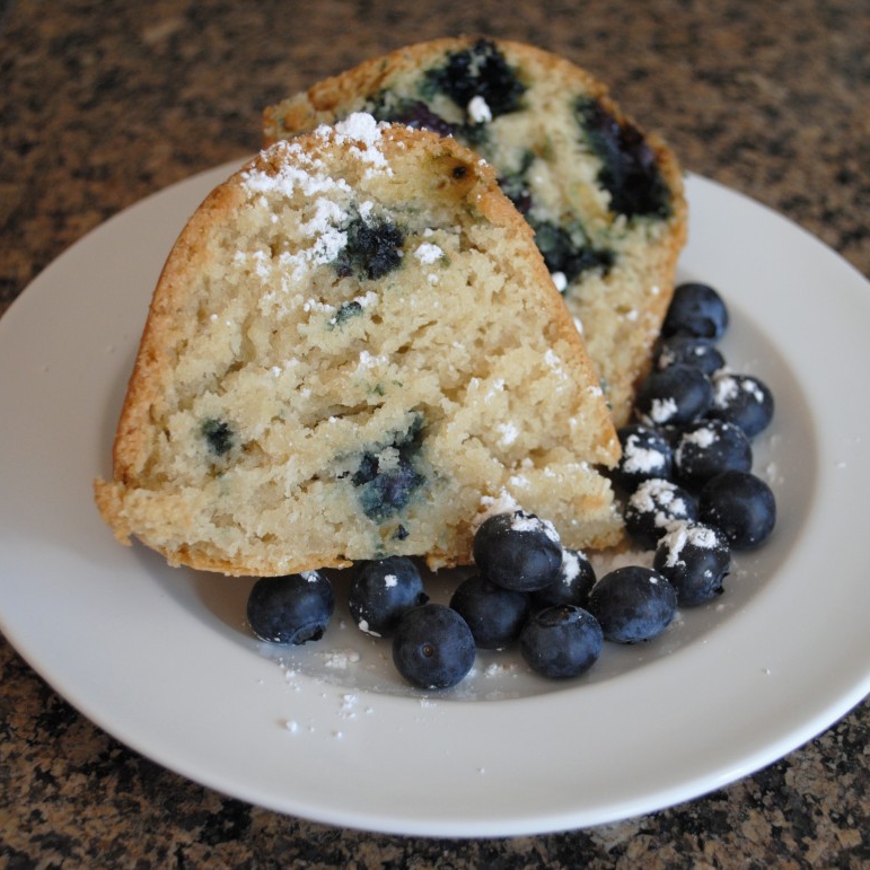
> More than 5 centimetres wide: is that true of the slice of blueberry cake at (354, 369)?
Yes.
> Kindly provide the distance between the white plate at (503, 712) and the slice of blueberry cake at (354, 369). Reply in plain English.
That's roughly 7.1 centimetres.
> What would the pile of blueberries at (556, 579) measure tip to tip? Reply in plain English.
Estimated 10.4 centimetres.
